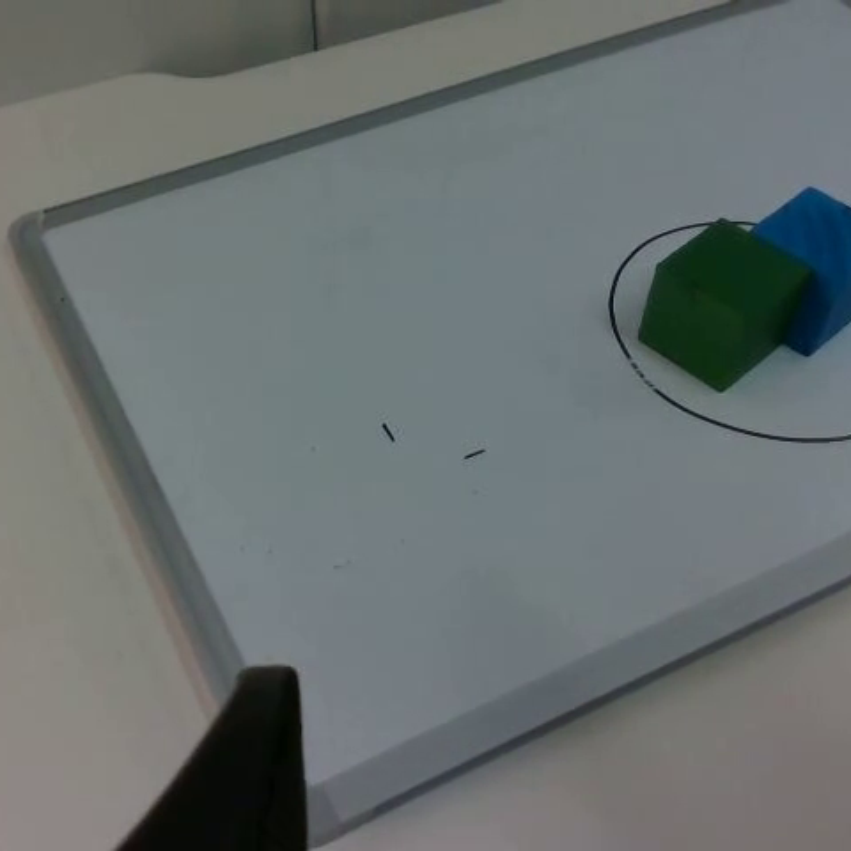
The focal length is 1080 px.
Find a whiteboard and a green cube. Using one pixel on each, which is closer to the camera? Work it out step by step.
Whiteboard: pixel (396, 270), depth ≈ 58.2 cm
Green cube: pixel (722, 302), depth ≈ 48.5 cm
Depths: 48.5 < 58.2
Answer: green cube
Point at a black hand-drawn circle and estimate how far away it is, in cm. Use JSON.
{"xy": [738, 429], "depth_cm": 49.9}
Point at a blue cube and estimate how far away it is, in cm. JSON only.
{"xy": [837, 240], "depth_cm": 50.2}
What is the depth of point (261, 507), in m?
0.48
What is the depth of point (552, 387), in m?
0.52
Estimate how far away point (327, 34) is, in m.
0.79
